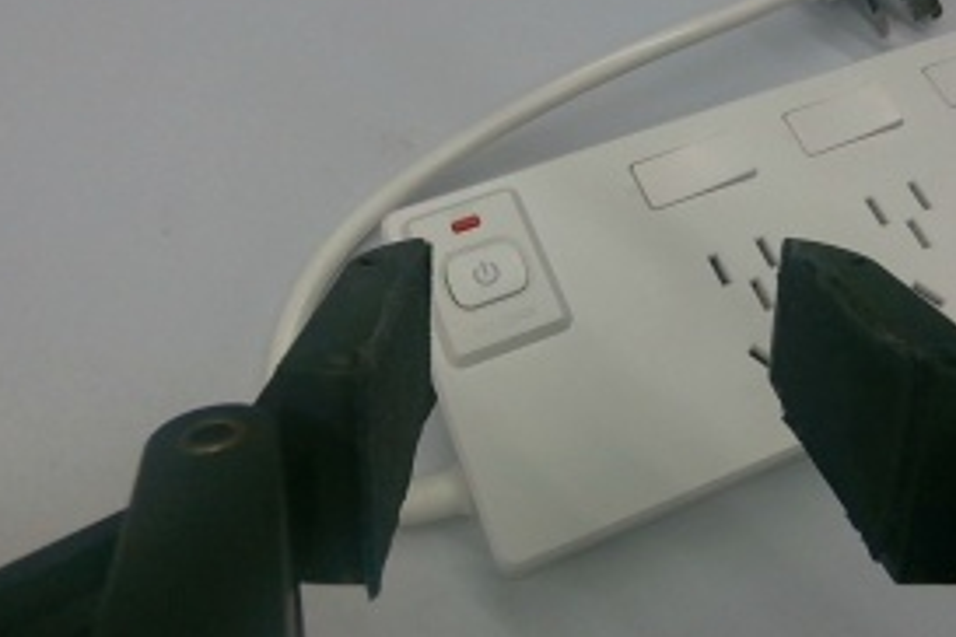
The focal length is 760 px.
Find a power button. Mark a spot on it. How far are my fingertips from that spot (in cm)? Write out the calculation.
Where the fingertips would meet: pixel (594, 295), depth ≈ 11.2 cm
Power button: pixel (488, 278), depth ≈ 17.2 cm
Ahead = object depth - fingertip depth = 17.2 - 11.2 = 6.0 cm
Right of the fingertips ≈ -1.9 cm
Down from the fingertips ≈ 0.0 cm
Straight-line distance = √(ahead² + right² + down²) = √(6.0² + (-1.9)² + 0.0²) = 6.3 cm
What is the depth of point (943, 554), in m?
0.075
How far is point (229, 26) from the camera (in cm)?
23.3
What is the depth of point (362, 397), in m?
0.071
